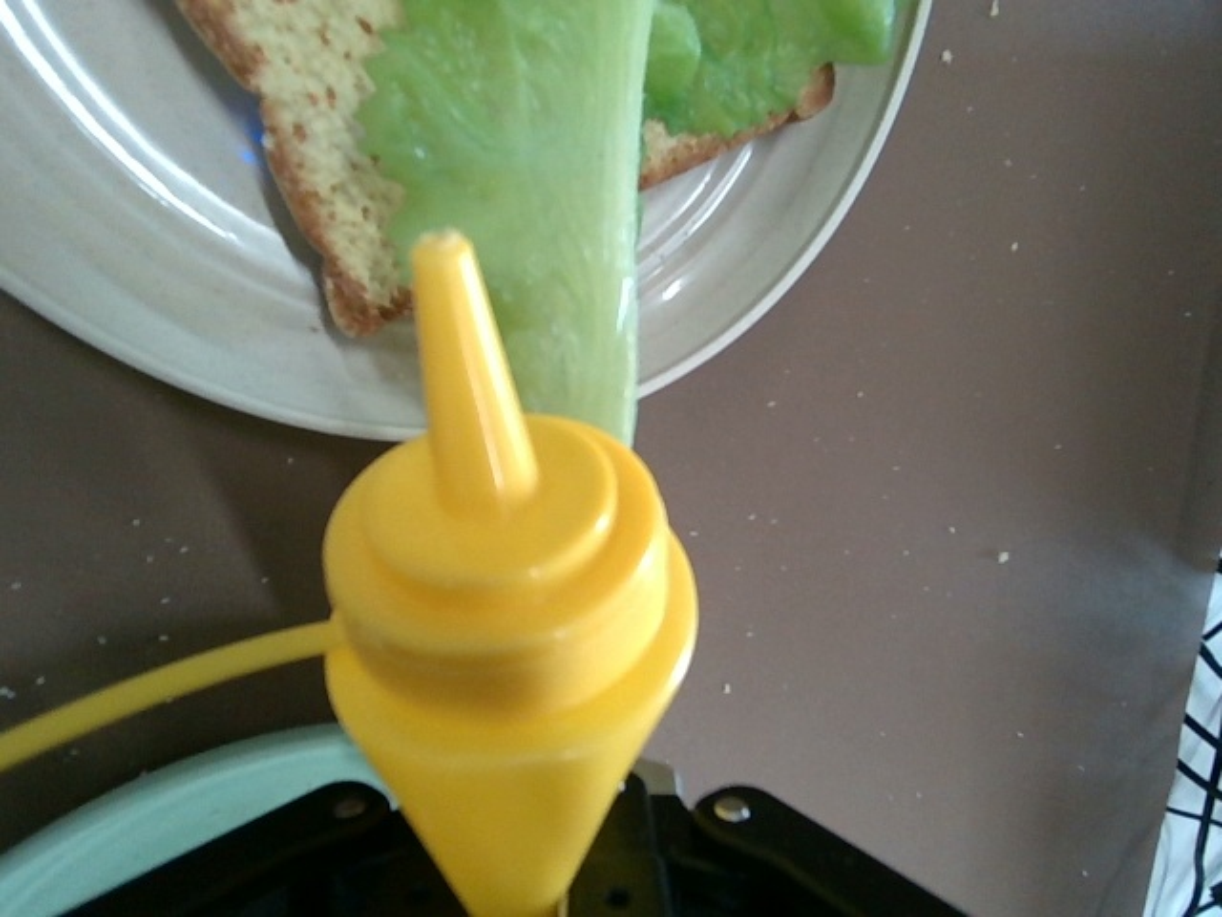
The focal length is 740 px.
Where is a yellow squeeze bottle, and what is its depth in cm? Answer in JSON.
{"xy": [510, 587], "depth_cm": 9.1}
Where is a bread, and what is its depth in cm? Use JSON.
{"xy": [294, 52], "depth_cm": 11.7}
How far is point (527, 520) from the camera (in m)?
0.10
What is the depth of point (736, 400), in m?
0.20
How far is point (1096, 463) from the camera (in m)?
0.29
